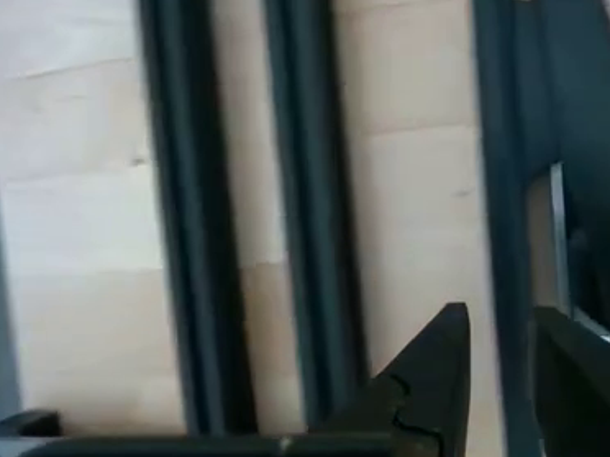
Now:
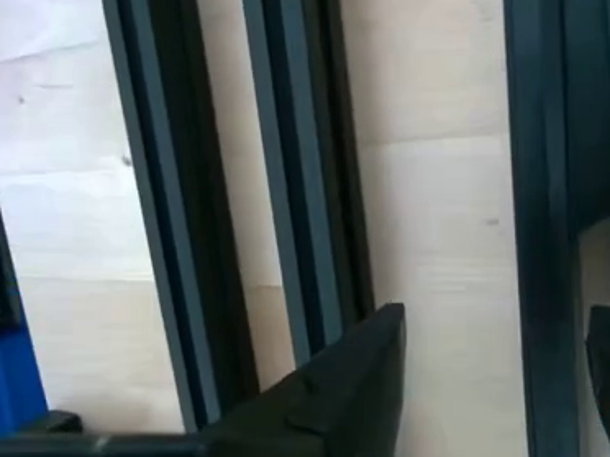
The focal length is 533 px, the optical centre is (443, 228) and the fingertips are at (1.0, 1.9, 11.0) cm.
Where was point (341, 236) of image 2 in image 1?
[337, 210]
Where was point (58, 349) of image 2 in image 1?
[46, 347]
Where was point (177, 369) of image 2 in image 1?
[182, 354]
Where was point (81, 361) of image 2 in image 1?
[69, 356]
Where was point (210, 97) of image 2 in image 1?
[224, 102]
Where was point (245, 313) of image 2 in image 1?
[240, 292]
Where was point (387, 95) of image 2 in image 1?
[374, 97]
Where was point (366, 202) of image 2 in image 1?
[356, 184]
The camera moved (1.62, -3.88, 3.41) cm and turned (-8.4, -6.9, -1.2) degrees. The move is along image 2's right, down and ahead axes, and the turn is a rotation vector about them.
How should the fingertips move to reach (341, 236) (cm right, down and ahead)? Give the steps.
Match in image 1: (337, 210)
Lens distortion: small
Corrected for the turn = (337, 210) rotated by (8.4, 6.9, 1.2) degrees = (403, 130)
Disparity in y = 130 - 236 = -106 px
Pixels from centre = 130 - 228 = -98 px
Depth = (focal length × move down - pixels from centre × move ahead) / disparity = (533 × (-3.88) - (-98) × 3.41) / (-106) = (-2068.04 - (-334.18)) / (-106) = -1733.86 / (-106) = 16.4 cm
Right of the camera = (x - centre x) × depth / focal length = (341 - 443) × 16.4 / 533 = -3.1 cm
Down from the camera = (y - centre y) × depth / focal length = (236 - 228) × 16.4 / 533 = 0.2 cm
From the fingertips = (right, down, depth) - fingertips = (-3.1, 0.2, 16.4) - (1.0, 1.9, 11.0) = (-4.1, -1.7, 5.4) cm
Between the fingers? no
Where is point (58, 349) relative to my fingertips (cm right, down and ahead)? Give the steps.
Match in image 1: (46, 347)
Lens distortion: small
Corrected for the turn = (46, 347) rotated by (8.4, 6.9, 1.2) degrees = (143, 254)
Disparity in y = 254 - 349 = -95 px
Pixels from centre = 254 - 228 = 26 px
Depth = (focal length × move down - pixels from centre × move ahead) / disparity = (533 × (-3.88) - 26 × 3.41) / (-95) = (-2068.04 - 88.66) / (-95) = -2156.7 / (-95) = 22.7 cm
Right of the camera ≈ -16.7 cm
Down from the camera ≈ 5.2 cm
From the fingertips = (right, down, depth) - fingertips = (-16.7, 5.2, 22.7) - (1.0, 1.9, 11.0) = (-17.7, 3.3, 11.7) cm
Between the fingers? no
